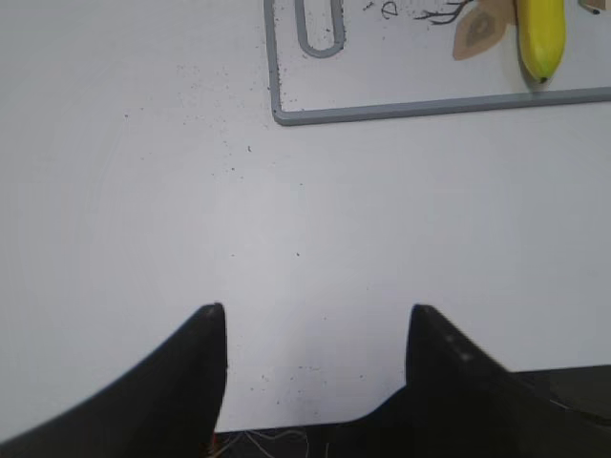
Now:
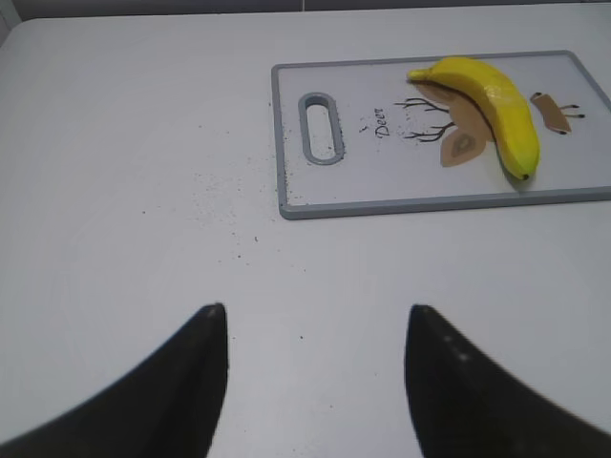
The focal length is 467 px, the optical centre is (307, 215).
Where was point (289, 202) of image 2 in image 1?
[283, 107]
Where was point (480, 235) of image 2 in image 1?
[485, 144]
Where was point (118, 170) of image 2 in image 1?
[90, 60]
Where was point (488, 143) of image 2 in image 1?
[508, 27]
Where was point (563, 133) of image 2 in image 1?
[597, 12]
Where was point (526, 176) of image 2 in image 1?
[544, 79]
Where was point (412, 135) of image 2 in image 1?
[424, 14]
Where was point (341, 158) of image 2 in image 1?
[341, 48]
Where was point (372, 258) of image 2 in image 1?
[370, 171]
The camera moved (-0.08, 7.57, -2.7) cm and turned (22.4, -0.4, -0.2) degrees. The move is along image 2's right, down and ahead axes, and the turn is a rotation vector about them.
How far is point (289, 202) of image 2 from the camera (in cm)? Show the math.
In image 1: (283, 107)
Lens distortion: small
Corrected for the turn = (283, 107) rotated by (-22.4, 0.4, 0.2) degrees = (287, 292)
Shift in y = 292 − 202 = 90 px
Pixels from centre = 292 − 215 = 77 px
Depth = (focal length × move down − pixels from centre × move ahead) / shift = (467 × 7.57 − 77 × (-2.7)) / 90 = (3535.19 − (-207.9)) / 90 = 3743.09 / 90 = 41.6 cm
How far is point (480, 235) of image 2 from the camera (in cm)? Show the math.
In image 1: (485, 144)
Lens distortion: small
Corrected for the turn = (485, 144) rotated by (-22.4, 0.4, 0.2) degrees = (492, 330)
Shift in y = 330 − 235 = 95 px
Pixels from centre = 330 − 215 = 115 px
Depth = (focal length × move down − pixels from centre × move ahead) / shift = (467 × 7.57 − 115 × (-2.7)) / 95 = (3535.19 − (-310.5)) / 95 = 3845.69 / 95 = 40.5 cm
